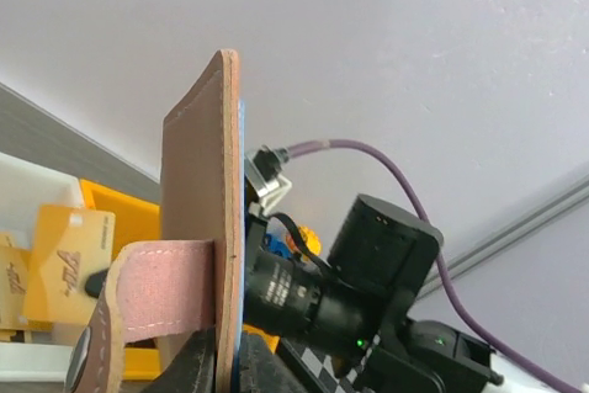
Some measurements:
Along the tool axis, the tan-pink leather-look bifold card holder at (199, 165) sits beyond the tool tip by 2 centimetres.
